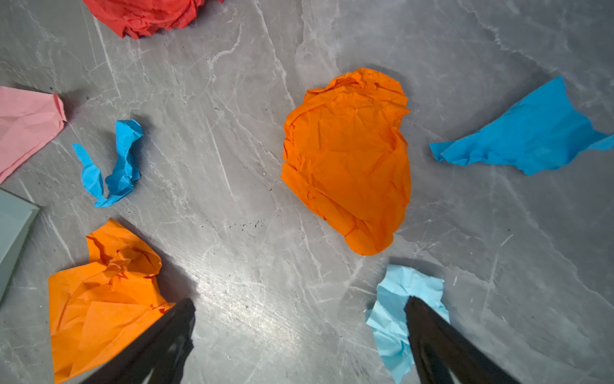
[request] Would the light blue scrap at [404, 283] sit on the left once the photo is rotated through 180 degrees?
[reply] yes
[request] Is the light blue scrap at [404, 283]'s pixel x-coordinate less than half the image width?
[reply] no
